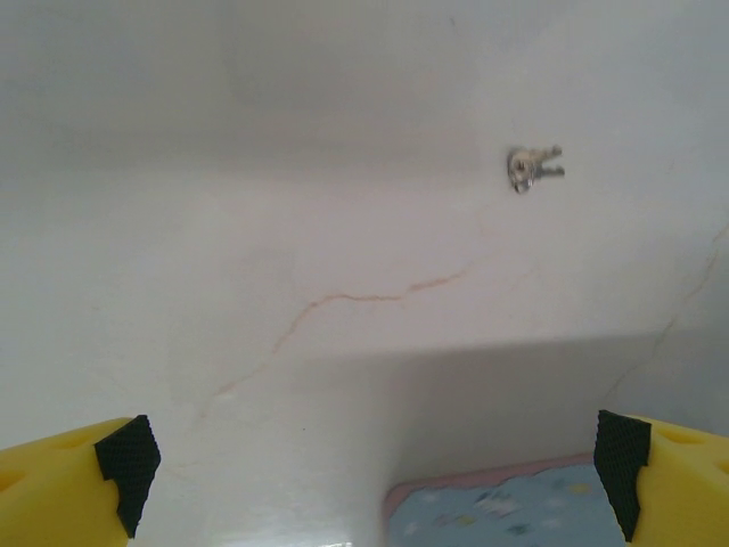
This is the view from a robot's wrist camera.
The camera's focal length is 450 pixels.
Q1. From the camera's point of view, is the surface at (711, 37) or the surface at (185, 148) farther away? Reply in plain English.
A1. Comparing the surface at (185, 148) with the surface at (711, 37), the object at greater depth is the surface at (711, 37).

Q2. Check which of the surface at (531, 144) and the surface at (38, 373) is farther from the camera. Reply in plain English.
A2. Of the surface at (531, 144) and the surface at (38, 373), the more distant from the viewpoint is the surface at (531, 144).

Q3. Find the real distance, not the image one, between the surface at (531, 144) and the pale table @ (286, 171). Reply in plain English.
A3. The real-world distance between the surface at (531, 144) and the pale table @ (286, 171) is approximately 11.7 centimeters.

Q4. Please give distance of the surface at (711, 37) from the surface at (709, 308). Reply in plain English.
A4. The direct distance between the surface at (711, 37) and the surface at (709, 308) works out to 14.5 centimeters.

